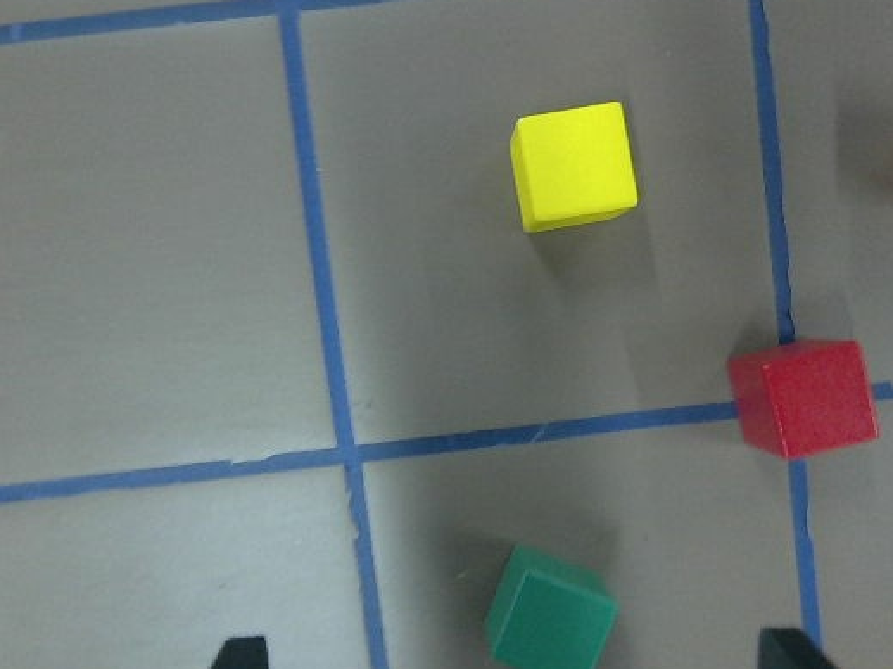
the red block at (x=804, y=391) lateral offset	Right 0.157 meters.
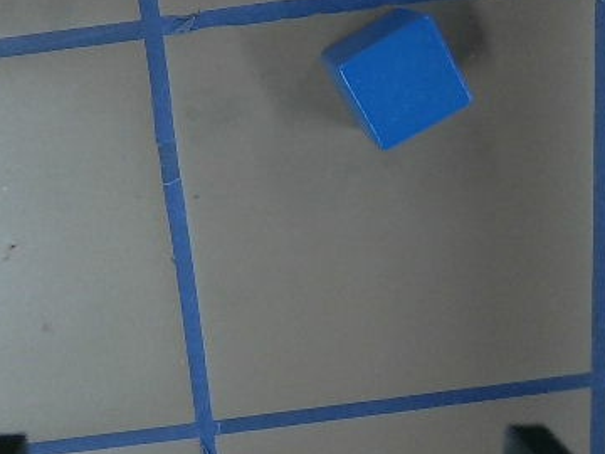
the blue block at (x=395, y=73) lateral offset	Right 0.077 meters.
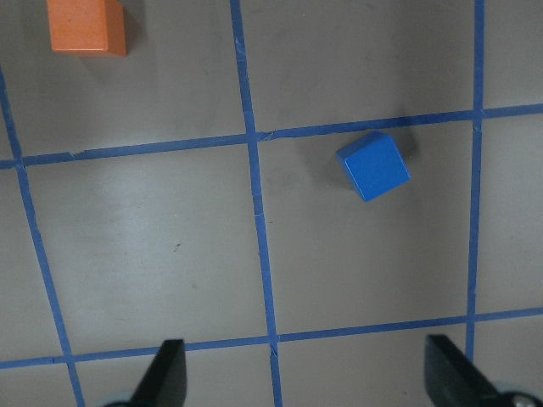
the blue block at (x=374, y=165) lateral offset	Right 0.082 meters.
